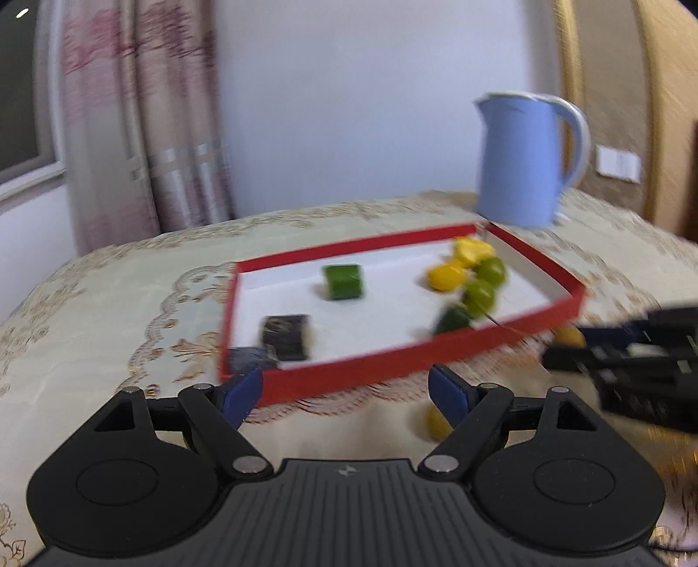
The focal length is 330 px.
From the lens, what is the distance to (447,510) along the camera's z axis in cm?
4.6

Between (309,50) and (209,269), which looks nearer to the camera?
(209,269)

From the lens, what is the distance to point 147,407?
79 mm

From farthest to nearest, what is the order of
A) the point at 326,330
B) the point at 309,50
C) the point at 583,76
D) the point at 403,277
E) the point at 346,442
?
the point at 309,50
the point at 583,76
the point at 403,277
the point at 326,330
the point at 346,442

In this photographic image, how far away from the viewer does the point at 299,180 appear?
4.128 feet

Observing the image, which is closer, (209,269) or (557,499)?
(557,499)

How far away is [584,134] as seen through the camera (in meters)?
0.389

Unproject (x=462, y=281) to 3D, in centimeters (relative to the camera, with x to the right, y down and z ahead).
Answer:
(11.6, -0.8, 31.5)

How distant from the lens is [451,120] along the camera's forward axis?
1.091 metres

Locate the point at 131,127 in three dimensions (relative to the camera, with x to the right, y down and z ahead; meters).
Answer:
(-0.600, -0.453, 0.677)

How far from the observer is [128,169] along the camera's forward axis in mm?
714

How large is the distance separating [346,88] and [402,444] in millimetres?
1236

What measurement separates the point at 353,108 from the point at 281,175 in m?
0.399

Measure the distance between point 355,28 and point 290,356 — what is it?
1262mm

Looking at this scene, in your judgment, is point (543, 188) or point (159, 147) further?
point (159, 147)

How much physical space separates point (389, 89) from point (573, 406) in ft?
4.148

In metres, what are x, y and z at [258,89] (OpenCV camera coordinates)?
(-0.350, -0.797, 1.089)

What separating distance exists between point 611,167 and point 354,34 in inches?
40.42

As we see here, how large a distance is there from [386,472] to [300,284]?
1.013ft

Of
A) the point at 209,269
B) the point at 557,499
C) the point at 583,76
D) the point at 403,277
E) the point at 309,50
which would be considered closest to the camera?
the point at 557,499

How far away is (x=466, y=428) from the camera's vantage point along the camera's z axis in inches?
2.88

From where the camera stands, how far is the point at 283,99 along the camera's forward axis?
43.50 inches

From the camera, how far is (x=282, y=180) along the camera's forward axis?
4.151 feet
